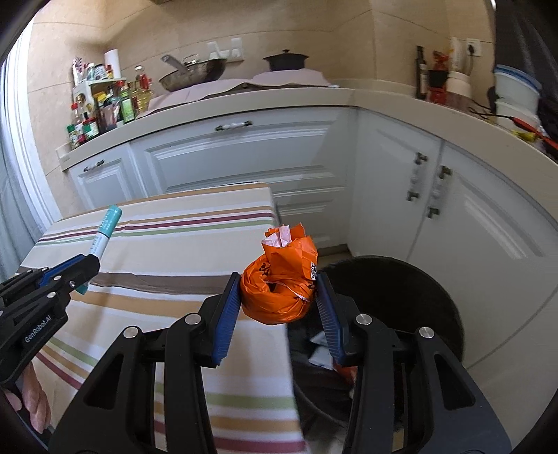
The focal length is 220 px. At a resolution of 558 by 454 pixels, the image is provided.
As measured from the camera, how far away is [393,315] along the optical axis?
33.3 cm

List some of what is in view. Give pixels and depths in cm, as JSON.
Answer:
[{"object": "black trash bin", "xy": [412, 290], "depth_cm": 30.6}, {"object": "crumpled orange plastic bag", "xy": [279, 283], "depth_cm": 10.4}]

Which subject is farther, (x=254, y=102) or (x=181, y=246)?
(x=254, y=102)

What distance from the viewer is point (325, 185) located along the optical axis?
0.80 m

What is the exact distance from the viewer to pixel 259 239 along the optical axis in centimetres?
29.1

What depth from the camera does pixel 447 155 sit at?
1.007 ft

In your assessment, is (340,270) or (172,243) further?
(340,270)

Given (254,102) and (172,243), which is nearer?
(172,243)

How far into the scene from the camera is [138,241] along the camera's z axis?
1.013 ft

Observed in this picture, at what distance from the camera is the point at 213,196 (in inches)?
16.04

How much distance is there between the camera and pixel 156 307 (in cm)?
20.5

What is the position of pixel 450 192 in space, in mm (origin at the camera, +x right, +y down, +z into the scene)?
(333, -64, 319)

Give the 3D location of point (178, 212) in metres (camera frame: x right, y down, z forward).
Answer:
(-0.190, -0.023, 0.369)

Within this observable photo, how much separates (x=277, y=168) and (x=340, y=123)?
0.27 m

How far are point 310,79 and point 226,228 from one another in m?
0.63

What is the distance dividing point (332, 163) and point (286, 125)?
0.22 m

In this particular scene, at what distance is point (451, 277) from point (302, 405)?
14.88 inches

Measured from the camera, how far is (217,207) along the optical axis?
1.214 ft
